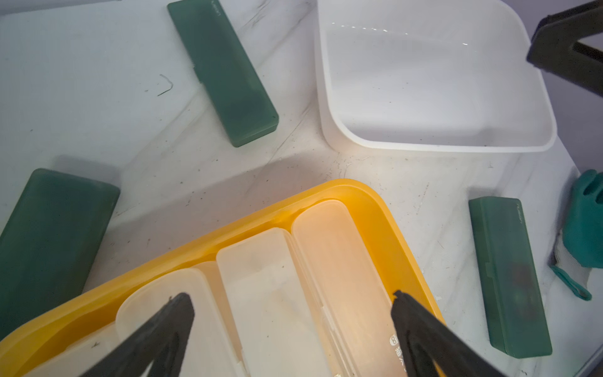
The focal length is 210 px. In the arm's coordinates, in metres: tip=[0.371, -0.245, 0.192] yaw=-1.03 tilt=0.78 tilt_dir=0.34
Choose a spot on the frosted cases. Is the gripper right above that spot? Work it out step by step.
Frosted cases: pixel (261, 293)
Where the gripper would land: (273, 277)
Gap right in the image ≈ -0.011 m
Gap up in the image ≈ -0.013 m
Image right, in the arm's axes = (cos(yaw), sin(yaw)) = (cos(-1.03), sin(-1.03)) = (0.515, -0.857)
Image up, in the arm's axes = (-sin(yaw), cos(yaw)) = (0.857, 0.515)
Move = gap right × image right + gap up × image up = -0.011 × (0.515, -0.857) + (-0.013) × (0.857, 0.515) = (-0.017, 0.003) m
Goal = tip + move = (0.371, -0.245) + (-0.017, 0.003) = (0.354, -0.242) m
Distance to move = √((-0.017)² + 0.003²) = 0.017 m
Lined up (within 0.02 m)? 0.017 < 0.02, so yes
